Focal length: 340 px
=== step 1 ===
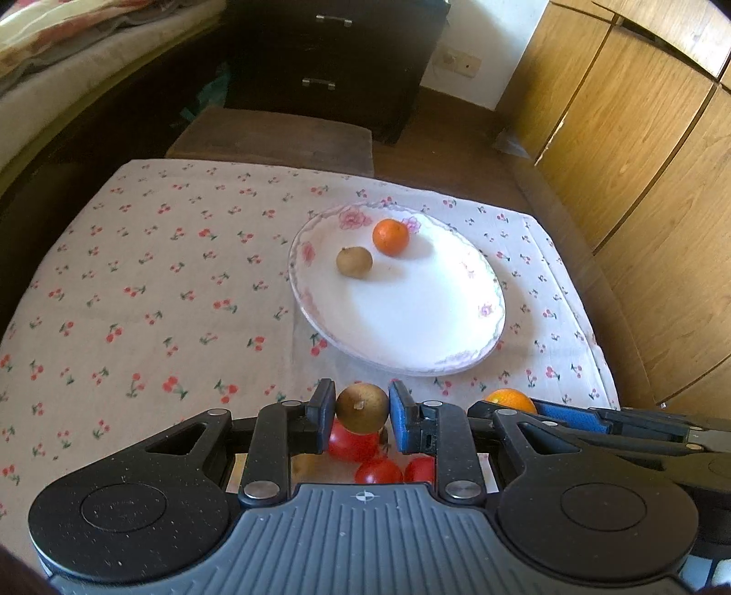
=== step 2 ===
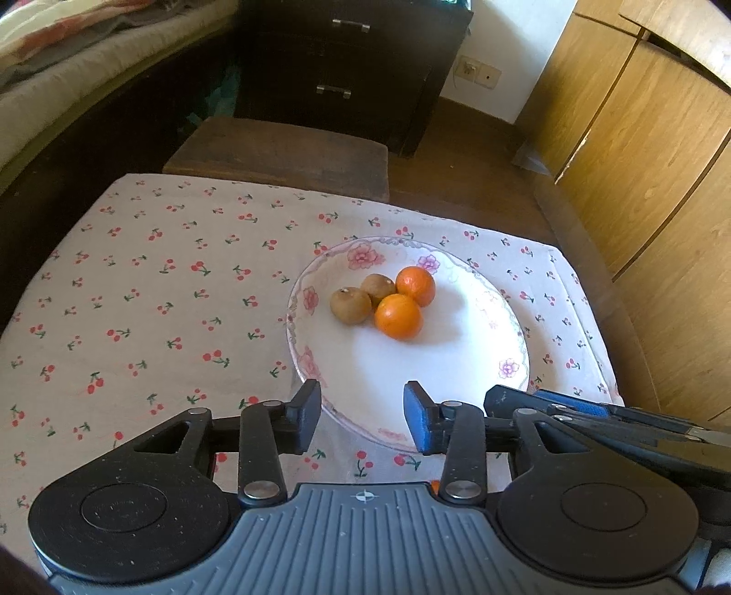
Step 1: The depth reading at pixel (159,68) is 15.6 inches.
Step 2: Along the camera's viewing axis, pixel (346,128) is 34.4 inches out.
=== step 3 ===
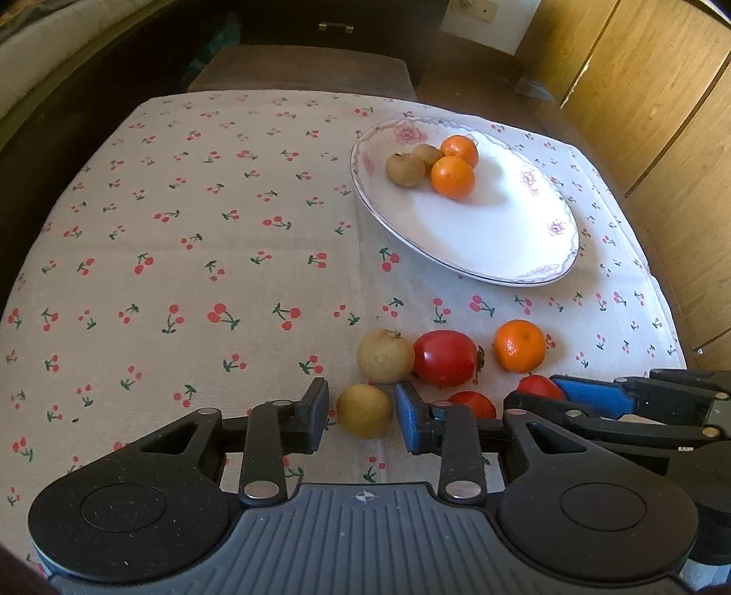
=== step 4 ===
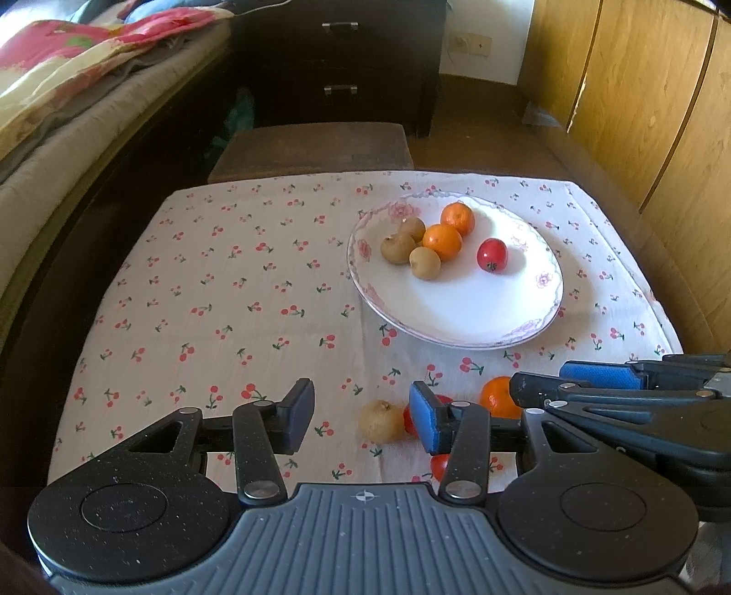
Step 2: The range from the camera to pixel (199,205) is 12.2 inches.
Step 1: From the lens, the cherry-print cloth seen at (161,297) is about 9.4 inches away.
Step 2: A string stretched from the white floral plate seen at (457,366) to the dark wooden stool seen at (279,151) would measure 13.1 inches.
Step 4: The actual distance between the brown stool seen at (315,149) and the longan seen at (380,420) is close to 15.3 inches.
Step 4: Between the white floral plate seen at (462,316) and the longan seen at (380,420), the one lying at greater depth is the white floral plate.
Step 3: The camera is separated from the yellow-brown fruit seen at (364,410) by 5.8 inches.
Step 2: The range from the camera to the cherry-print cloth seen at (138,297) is 9.0 inches.
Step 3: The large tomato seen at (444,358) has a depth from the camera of 6.7 inches.
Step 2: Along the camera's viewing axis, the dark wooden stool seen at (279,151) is 15.5 inches out.
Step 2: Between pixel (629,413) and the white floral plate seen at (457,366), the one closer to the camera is pixel (629,413).
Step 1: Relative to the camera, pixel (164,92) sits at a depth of 17.7 inches.
